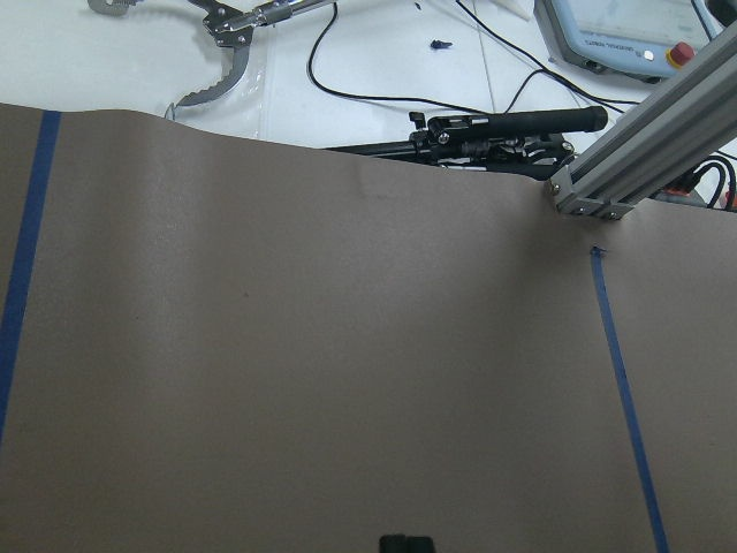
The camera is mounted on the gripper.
Operator: Tell me: pixel 331,378 or pixel 420,220, which is nearer the camera?
Robot: pixel 331,378
Operator: Estimate how far pixel 331,378 lies from pixel 514,66 in the physical scene. (Unit: centimeters)
Robot: 50.9
Operator: is pixel 514,66 behind pixel 270,489 depth-wise
Yes or no?
Robot: yes
Operator: Tell me the distance from the viewpoint to pixel 119,334. (Unit: centimeters)
Robot: 29.7
